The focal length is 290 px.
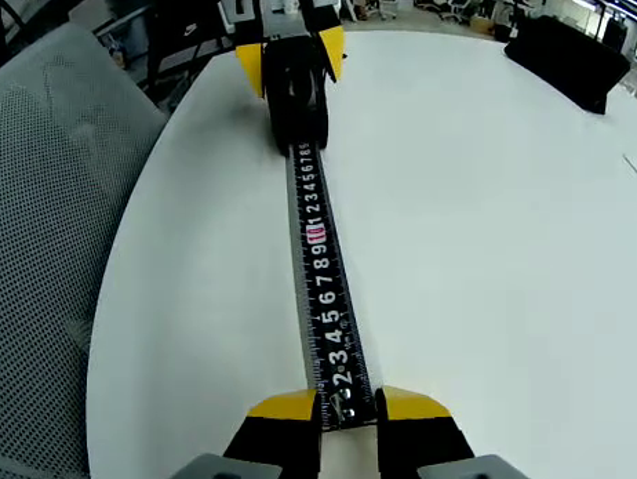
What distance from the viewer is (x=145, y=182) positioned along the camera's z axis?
0.240 m

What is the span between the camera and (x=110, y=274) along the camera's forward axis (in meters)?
0.179

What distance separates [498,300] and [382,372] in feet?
0.256

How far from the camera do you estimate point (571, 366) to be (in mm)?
107

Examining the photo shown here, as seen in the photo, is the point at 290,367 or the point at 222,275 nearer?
the point at 290,367

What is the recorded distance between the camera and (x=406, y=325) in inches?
5.50

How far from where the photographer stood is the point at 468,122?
24.8cm

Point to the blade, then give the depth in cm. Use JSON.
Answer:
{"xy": [317, 276], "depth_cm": 15.1}

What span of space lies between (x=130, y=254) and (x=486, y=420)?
0.249 metres

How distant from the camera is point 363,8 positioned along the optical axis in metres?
3.225

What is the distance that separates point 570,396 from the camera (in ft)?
0.320

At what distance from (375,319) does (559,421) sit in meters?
0.122

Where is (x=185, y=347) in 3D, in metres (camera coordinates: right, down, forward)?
(-0.075, 0.058, 0.143)

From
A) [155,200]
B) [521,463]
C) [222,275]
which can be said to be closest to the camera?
[521,463]

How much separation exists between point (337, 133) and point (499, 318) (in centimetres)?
19.5

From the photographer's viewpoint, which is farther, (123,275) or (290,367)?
(123,275)

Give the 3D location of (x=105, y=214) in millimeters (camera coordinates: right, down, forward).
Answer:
(-203, -26, 223)

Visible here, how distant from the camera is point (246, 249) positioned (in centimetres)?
17.9
